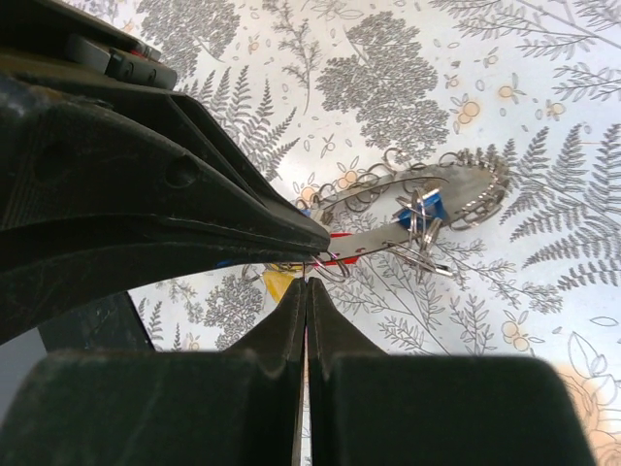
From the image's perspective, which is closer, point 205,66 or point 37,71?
point 37,71

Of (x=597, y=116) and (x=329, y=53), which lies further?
(x=329, y=53)

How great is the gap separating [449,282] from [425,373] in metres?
0.24

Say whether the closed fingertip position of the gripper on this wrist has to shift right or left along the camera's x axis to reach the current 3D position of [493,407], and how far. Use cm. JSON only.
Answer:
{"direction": "right", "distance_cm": 1.6}

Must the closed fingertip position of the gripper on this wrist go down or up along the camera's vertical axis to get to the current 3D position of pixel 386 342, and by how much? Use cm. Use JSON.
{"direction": "down", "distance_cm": 5.4}

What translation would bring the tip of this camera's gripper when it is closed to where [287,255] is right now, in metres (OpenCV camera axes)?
(-0.007, -0.012, -0.007)

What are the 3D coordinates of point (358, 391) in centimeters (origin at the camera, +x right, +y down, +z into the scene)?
(0.4, 1.3, 3.2)

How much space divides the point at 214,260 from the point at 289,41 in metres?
0.28

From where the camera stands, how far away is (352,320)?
0.28m

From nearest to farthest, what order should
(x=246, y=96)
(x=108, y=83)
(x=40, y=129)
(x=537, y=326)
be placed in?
(x=40, y=129), (x=108, y=83), (x=537, y=326), (x=246, y=96)

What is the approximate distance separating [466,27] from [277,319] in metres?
0.28

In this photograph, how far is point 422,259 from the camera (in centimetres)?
25.8

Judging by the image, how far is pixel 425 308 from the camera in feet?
0.84

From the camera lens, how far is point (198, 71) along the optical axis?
1.219ft

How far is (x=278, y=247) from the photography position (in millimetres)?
136

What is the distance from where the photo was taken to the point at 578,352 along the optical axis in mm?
220

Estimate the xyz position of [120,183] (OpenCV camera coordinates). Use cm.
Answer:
(-3.9, -1.1, 7.9)

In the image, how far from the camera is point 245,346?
0.266 feet

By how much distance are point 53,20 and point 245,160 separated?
0.07 meters

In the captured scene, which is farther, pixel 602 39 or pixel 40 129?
pixel 602 39

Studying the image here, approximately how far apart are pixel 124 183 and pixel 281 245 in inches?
2.57

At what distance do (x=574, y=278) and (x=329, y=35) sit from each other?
10.17 inches

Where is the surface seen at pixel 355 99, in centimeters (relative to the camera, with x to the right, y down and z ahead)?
(3.5, -10.9, 30.1)

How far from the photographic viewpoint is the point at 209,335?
0.32 m

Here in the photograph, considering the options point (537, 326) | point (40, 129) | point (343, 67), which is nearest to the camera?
point (40, 129)

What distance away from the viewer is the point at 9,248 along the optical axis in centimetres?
6.9

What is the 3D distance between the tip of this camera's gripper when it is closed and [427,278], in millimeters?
137
